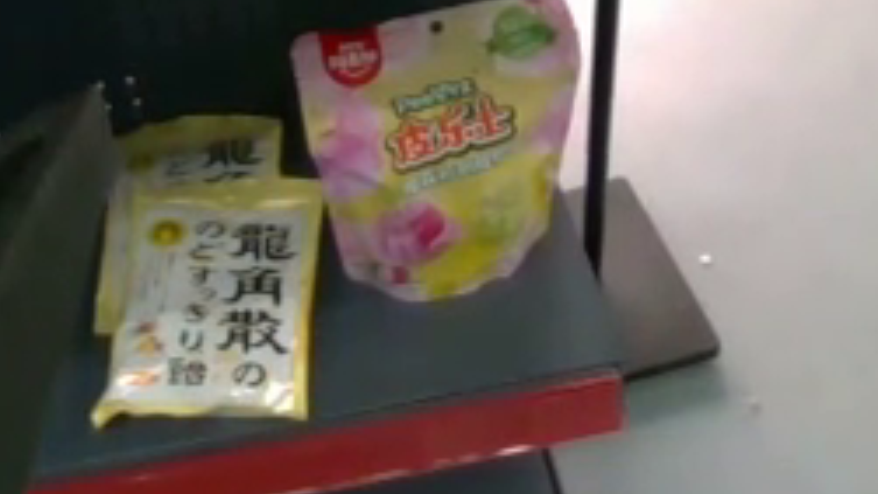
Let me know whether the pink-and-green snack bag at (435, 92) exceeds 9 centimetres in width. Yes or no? Yes
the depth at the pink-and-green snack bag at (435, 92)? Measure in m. 0.695
